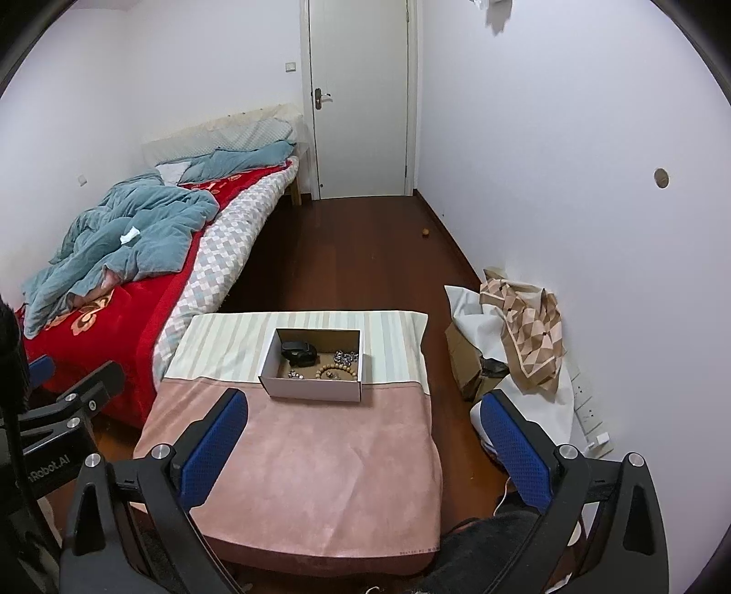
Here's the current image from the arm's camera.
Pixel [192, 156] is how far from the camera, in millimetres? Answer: about 1870 millimetres
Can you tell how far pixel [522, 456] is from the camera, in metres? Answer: about 0.073 metres
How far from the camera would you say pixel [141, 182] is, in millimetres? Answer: about 1181 millimetres
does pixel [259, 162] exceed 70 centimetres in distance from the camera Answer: yes
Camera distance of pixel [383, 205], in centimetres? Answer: about 232.8 centimetres
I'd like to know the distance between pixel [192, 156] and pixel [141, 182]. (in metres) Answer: about 0.913 metres
